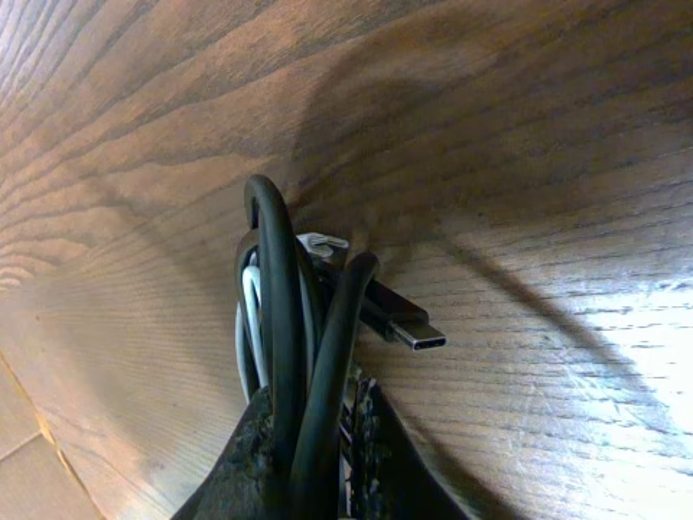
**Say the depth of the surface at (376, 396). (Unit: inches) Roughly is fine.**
roughly 3 in

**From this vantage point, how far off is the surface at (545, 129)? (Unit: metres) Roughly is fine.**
roughly 0.09 m

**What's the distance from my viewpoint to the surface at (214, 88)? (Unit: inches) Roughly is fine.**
roughly 5 in

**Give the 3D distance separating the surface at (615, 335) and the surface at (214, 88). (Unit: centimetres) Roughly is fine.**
roughly 12 cm

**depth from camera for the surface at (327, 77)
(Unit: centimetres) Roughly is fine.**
roughly 11 cm

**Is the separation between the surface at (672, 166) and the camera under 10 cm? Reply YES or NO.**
YES

